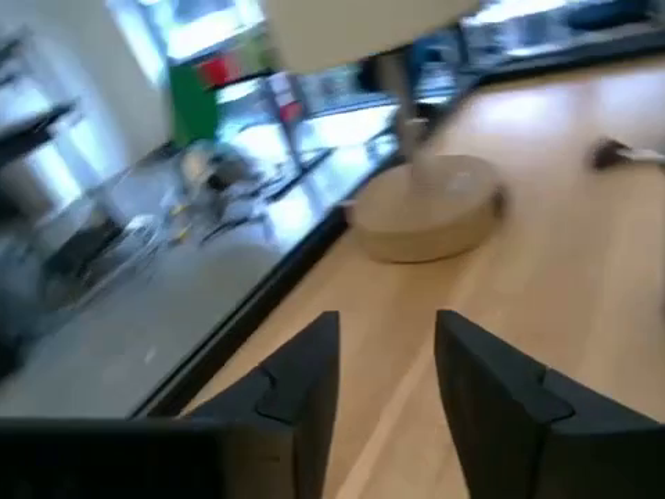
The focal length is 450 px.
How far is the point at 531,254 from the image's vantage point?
330 mm

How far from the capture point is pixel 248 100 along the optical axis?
398.7 centimetres

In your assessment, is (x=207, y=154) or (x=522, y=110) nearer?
(x=522, y=110)

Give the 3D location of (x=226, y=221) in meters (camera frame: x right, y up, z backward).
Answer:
(-0.691, 0.185, -2.975)

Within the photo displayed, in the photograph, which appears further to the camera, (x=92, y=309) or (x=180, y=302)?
(x=92, y=309)

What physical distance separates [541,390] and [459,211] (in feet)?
0.984

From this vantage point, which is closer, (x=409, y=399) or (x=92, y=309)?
(x=409, y=399)

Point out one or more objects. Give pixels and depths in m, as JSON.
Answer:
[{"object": "wooden disc", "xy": [430, 223], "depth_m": 0.353}]

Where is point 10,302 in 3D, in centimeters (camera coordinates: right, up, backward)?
(-197.6, -32.8, -281.1)

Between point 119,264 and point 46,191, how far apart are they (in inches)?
33.08

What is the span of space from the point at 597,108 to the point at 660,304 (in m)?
0.331

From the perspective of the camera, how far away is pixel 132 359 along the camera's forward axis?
2181 mm

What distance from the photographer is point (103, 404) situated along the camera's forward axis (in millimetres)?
1964

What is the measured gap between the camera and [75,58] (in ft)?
12.453

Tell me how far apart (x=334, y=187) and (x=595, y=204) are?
2.708m

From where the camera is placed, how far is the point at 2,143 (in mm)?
2776

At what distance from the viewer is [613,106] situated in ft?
1.594

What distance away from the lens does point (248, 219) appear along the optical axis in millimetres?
2958
